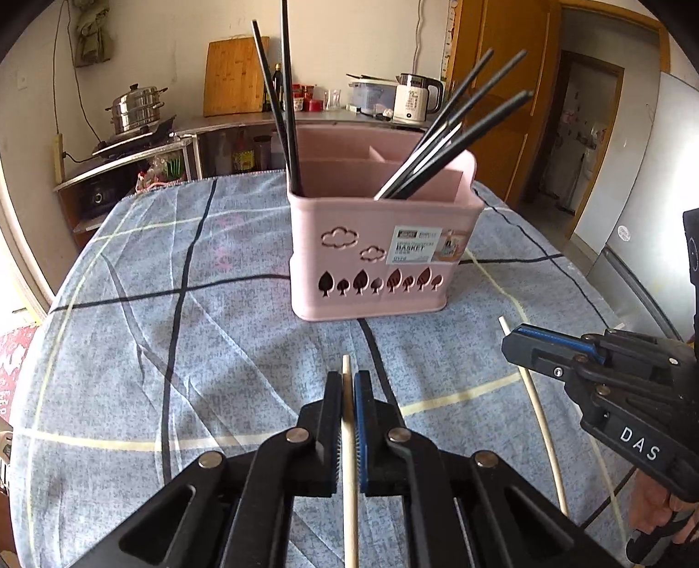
> Say which is more distant from the camera: pixel <276, 202> or pixel <272, 419>.
Pixel <276, 202>
> Which one is closer up, pixel <111, 397> or pixel <185, 326>?
Pixel <111, 397>
> How far off is pixel <232, 146> from whoever took this picture in cm?
119.6 centimeters
> Need the closer of pixel <474, 408> and pixel <374, 122> to the camera.
Pixel <474, 408>
> Give the 3D distance separating pixel <272, 419> and pixel <474, 408>. I need it in cm.
14.5 centimeters
> Pixel <232, 146> is how far from pixel <374, 122> in cm?
69.7 centimeters
